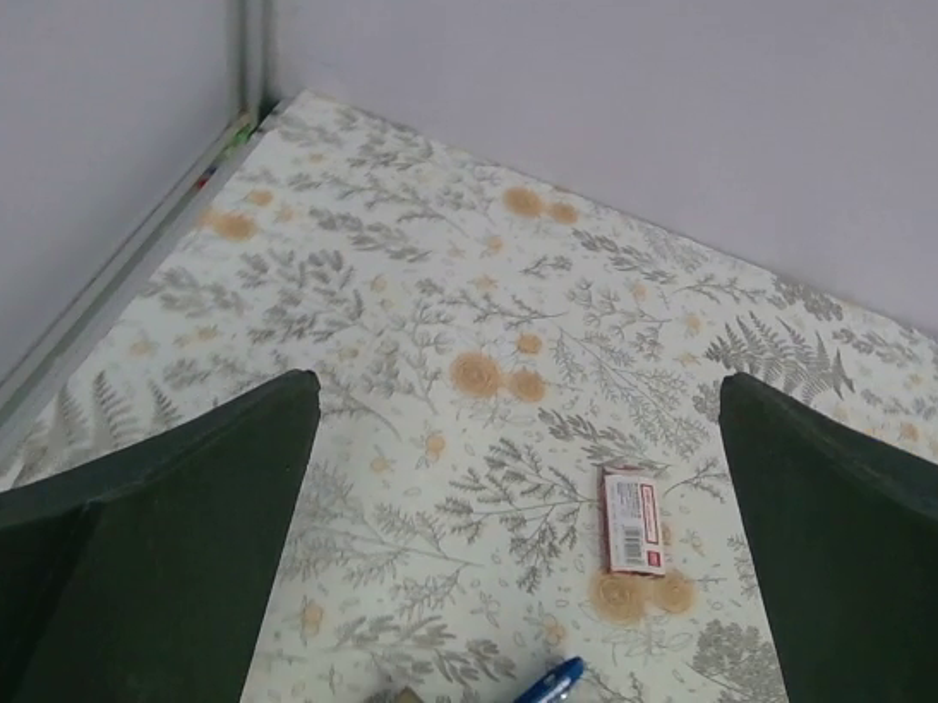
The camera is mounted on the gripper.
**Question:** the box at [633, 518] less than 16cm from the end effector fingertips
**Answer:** No.

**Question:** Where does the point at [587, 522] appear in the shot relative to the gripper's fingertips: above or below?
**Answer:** Below.

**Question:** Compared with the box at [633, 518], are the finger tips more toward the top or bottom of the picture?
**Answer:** Top.

